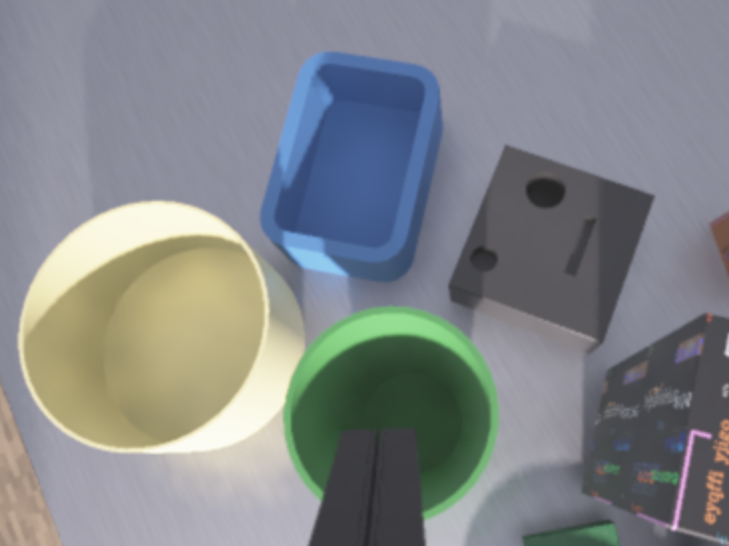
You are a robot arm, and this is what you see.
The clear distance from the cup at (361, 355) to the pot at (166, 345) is 3 cm.
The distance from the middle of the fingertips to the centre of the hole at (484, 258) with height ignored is 10 cm.
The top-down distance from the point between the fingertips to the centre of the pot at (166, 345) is 15 cm.
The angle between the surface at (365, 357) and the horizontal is 83°.
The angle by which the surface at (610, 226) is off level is 0°.
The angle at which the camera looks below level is 72°.
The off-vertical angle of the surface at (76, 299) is 0°.
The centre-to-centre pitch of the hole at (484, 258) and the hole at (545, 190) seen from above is 5 cm.
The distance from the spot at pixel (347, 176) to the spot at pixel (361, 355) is 13 cm.
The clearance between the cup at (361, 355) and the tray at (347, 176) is 5 cm.
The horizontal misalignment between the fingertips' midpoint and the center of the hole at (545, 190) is 15 cm.
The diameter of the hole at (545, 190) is 2 cm.
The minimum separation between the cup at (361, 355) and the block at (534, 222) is 4 cm.
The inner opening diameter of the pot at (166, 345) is 12 cm.
